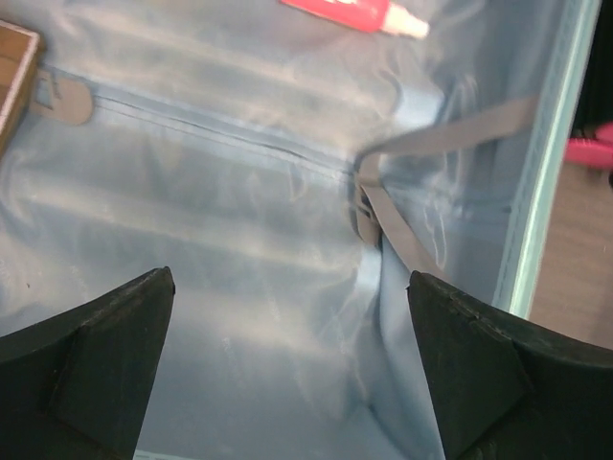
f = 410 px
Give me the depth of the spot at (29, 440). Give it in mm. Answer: 69 mm
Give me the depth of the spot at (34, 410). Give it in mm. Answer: 70 mm
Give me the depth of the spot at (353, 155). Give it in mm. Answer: 344 mm
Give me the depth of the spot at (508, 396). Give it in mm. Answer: 81 mm
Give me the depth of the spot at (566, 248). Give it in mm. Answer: 404 mm
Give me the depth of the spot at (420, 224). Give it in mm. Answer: 325 mm
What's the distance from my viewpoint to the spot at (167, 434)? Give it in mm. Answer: 325 mm
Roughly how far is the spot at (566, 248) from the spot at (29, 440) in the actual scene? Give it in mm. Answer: 450 mm
